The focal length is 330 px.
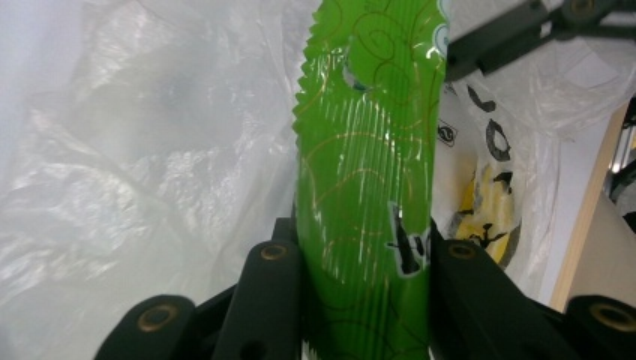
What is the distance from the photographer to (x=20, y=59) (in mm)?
159

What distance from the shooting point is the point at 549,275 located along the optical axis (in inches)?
9.32

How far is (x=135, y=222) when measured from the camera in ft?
0.54

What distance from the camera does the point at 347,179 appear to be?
7.6 cm

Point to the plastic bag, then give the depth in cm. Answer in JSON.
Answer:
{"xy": [150, 150], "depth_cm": 17.2}

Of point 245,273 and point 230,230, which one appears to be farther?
point 230,230

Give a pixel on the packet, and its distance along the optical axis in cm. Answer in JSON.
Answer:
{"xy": [368, 135], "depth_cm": 7.7}

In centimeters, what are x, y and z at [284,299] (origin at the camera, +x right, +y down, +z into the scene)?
(-0.6, 2.2, 6.1)

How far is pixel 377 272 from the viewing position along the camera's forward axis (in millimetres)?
73

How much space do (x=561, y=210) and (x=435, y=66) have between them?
233 mm

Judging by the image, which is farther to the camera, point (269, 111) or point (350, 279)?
point (269, 111)

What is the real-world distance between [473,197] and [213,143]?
0.16 meters

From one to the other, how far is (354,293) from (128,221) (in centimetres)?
14.0

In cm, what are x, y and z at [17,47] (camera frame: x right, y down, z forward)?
(-14.8, -6.6, 15.9)

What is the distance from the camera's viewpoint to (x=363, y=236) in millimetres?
74

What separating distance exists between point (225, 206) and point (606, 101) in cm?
31.2

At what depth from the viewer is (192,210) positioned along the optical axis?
0.17 meters

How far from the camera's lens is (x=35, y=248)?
0.15 m
